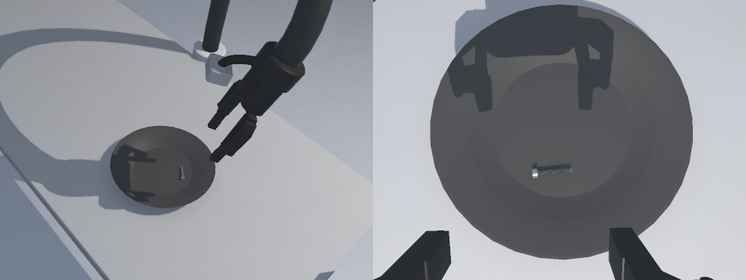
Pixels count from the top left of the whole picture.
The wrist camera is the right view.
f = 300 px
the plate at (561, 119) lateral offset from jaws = Right 0.018 metres
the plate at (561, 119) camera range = 0.257 metres
